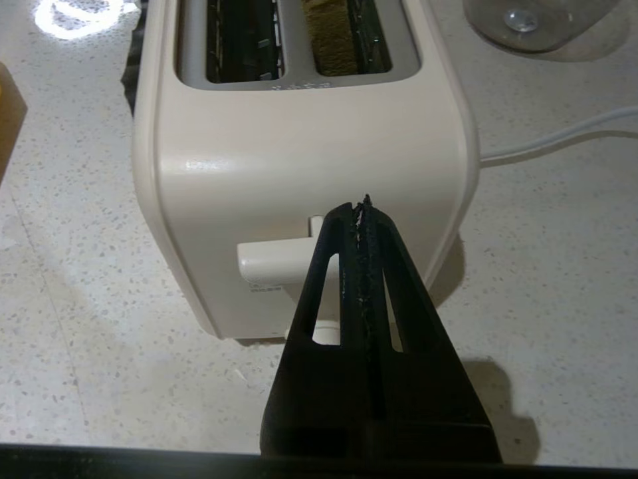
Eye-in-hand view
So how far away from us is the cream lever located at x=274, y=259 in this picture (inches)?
I'd say 5.7 inches.
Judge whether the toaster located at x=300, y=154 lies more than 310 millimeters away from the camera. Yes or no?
No
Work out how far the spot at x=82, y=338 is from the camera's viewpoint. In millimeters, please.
Approximately 277 millimeters.
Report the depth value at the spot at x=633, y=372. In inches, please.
I'd estimate 11.1 inches.
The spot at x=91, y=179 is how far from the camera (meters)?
The depth is 0.339 meters.
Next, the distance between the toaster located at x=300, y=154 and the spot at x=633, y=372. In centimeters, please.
That's roughly 28.2 centimeters.
